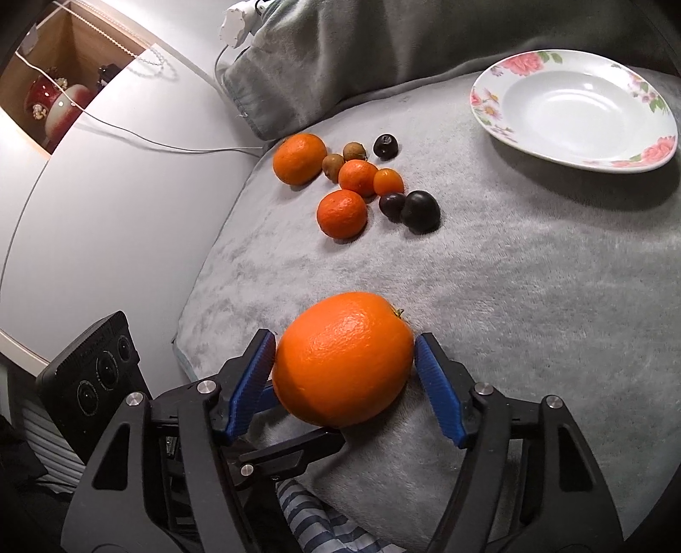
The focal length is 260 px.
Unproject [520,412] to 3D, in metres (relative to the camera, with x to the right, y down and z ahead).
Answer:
(0.057, 0.047, 0.061)

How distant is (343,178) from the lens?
218 mm

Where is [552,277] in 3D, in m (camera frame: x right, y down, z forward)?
(0.107, 0.004, 0.102)

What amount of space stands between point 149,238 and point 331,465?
1.432 feet

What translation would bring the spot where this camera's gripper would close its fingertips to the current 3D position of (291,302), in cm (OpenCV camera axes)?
(-4.5, -0.7, 9.3)

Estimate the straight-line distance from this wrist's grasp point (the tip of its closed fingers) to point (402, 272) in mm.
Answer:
63

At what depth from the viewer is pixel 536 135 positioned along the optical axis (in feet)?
0.442

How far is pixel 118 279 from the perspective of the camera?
0.320 metres

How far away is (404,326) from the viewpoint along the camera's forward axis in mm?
116

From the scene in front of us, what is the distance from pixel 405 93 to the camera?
0.283 meters

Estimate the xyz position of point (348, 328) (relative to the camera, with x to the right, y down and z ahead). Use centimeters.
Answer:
(0.3, 2.5, 10.8)

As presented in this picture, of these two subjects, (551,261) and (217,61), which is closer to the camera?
(551,261)

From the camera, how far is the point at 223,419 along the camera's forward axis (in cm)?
6.2

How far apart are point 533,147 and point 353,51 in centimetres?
27.7

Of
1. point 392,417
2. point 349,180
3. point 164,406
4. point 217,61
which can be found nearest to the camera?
point 164,406

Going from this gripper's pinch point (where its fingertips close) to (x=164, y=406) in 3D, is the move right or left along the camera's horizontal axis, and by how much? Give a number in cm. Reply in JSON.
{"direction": "left", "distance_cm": 6.0}

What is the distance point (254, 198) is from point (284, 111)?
6.91 inches

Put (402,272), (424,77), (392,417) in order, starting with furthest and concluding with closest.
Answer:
(424,77)
(402,272)
(392,417)

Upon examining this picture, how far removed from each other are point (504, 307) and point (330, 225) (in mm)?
141

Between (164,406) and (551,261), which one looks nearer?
(164,406)

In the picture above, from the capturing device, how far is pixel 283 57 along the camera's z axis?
0.990 feet

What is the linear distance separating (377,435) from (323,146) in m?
0.309

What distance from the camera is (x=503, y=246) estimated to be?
0.128 meters

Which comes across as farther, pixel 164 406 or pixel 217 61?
pixel 217 61

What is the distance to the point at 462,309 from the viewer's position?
0.128 meters

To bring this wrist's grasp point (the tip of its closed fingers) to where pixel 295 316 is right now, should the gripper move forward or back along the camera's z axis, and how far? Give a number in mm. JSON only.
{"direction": "forward", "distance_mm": 82}

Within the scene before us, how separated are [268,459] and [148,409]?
0.067 meters
